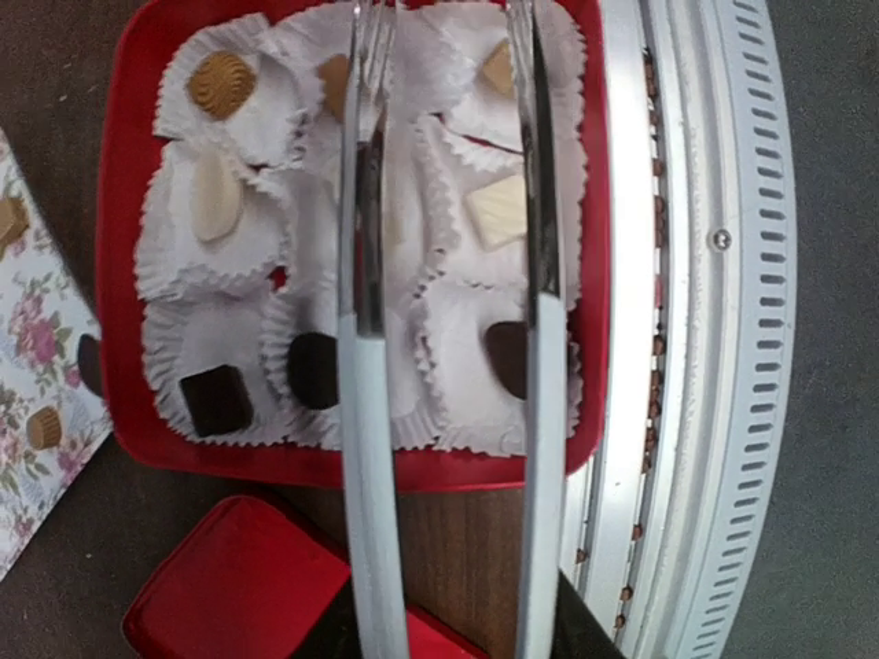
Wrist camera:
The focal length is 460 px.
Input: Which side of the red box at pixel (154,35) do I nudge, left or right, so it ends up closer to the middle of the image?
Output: Left.
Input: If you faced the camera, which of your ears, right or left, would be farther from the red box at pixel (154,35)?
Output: Left.
